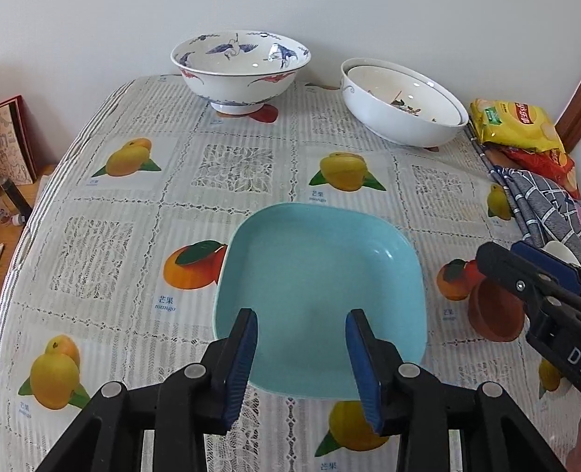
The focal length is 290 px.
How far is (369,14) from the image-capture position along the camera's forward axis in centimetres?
34.5

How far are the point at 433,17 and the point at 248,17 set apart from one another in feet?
1.002

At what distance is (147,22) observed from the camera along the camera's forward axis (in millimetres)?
329

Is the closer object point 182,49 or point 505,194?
point 182,49

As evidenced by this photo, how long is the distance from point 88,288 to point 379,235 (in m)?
0.250

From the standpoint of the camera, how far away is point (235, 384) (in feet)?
0.261

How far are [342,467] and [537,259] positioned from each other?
7.46 inches

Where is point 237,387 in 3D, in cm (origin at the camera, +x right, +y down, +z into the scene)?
(-1.7, 4.8, 8.1)

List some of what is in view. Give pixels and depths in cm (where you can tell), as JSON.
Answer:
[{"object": "blue-patterned bowl", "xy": [241, 70]}, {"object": "light blue square plate", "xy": [320, 289], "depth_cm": 21.8}, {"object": "fruit-print tablecloth", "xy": [129, 242], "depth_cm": 22.7}]

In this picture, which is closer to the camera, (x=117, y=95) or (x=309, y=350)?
(x=309, y=350)

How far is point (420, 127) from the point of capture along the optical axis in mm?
298

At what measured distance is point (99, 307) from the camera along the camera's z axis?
0.191m

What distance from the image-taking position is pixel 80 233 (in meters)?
0.224

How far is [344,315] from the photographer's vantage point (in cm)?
20.9

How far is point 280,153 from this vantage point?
0.314m

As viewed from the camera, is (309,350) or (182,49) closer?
(309,350)

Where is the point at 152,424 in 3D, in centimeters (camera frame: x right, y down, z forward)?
(-4.1, 5.5, 6.4)

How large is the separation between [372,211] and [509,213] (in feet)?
0.779
